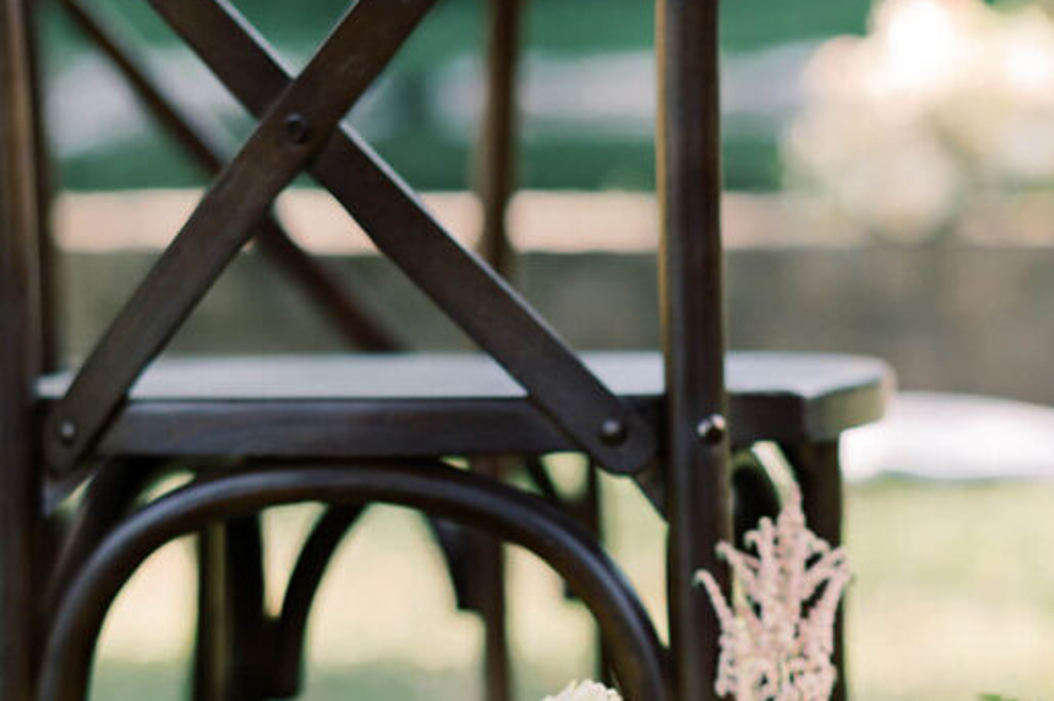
The chair seat seen at x=448, y=402 and the dark wood chair seen at x=341, y=310 differ in depth, and the closer of them is the chair seat.
Measured from the camera, the chair cross brace seen at x=199, y=148 is 8 feet away.
